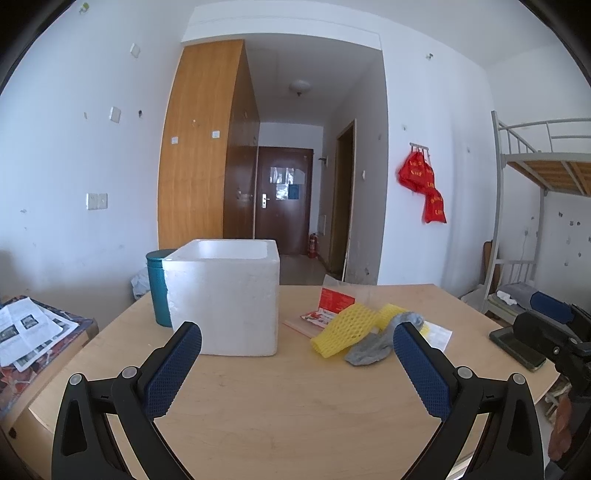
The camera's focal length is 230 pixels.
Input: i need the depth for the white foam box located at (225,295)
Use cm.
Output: 31.1
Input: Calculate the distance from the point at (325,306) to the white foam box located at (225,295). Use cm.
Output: 27.1
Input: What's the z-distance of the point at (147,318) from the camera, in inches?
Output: 16.3
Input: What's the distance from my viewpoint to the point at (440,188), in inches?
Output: 66.4
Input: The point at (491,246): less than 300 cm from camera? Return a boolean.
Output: true
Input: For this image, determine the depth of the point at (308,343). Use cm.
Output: 39.3
